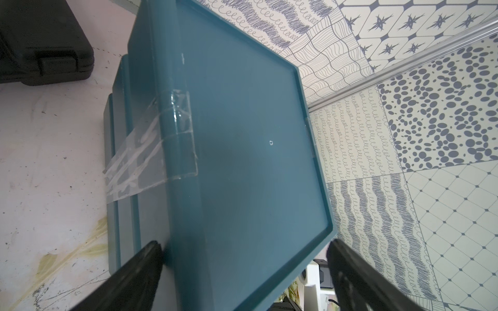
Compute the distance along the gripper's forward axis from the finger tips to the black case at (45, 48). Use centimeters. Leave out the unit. 15.2
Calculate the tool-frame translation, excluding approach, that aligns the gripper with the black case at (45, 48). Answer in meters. left 0.215; up 0.096
